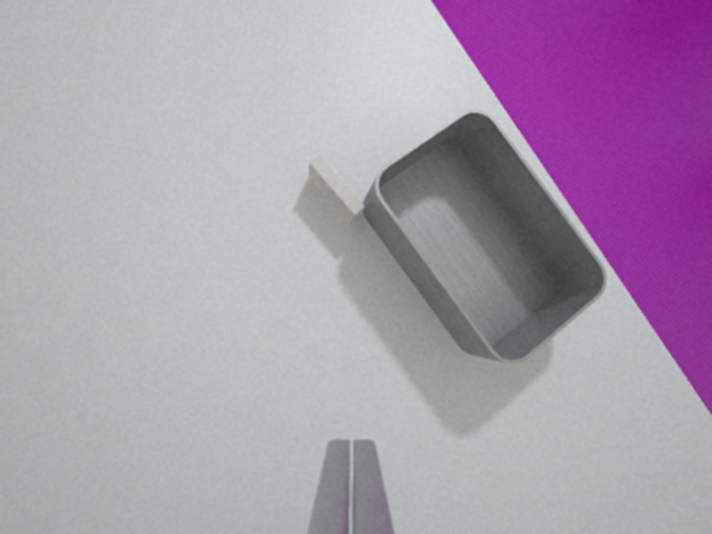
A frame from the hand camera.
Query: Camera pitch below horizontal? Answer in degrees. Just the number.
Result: 80
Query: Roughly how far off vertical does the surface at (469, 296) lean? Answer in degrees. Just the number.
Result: 90
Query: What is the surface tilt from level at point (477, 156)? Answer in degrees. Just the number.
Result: 89
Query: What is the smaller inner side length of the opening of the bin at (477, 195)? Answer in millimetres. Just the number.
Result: 137
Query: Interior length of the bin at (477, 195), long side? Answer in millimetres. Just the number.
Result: 215
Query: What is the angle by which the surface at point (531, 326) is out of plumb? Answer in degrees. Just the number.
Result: 0
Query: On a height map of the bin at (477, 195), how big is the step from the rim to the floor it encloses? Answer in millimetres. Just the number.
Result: 74
